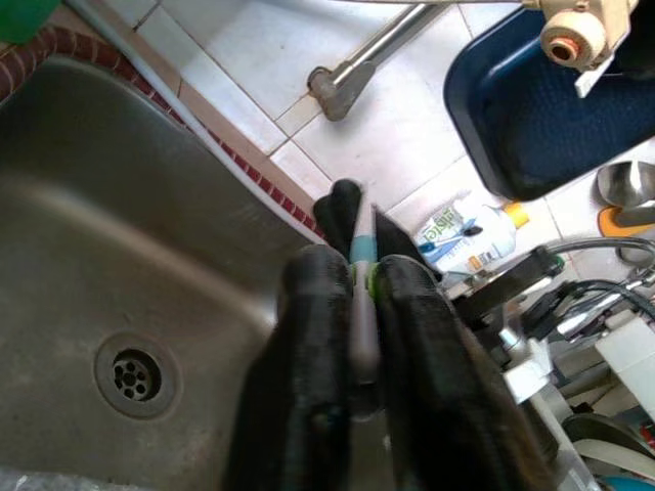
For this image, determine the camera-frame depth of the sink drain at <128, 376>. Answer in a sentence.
I'd say 373 mm.
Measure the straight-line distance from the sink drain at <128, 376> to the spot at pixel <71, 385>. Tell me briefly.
approx 53 mm
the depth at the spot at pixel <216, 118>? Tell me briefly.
445 mm from the camera.
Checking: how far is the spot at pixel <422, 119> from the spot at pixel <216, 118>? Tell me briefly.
Estimated: 258 mm.
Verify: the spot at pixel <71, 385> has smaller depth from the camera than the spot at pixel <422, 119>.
Yes.
